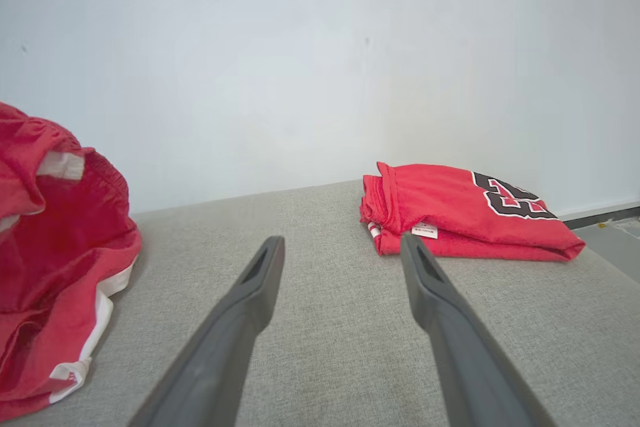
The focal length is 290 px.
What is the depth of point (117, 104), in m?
0.491
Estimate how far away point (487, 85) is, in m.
0.610
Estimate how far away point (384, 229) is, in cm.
28.7
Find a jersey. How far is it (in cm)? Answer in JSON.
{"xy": [465, 213], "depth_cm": 29.7}
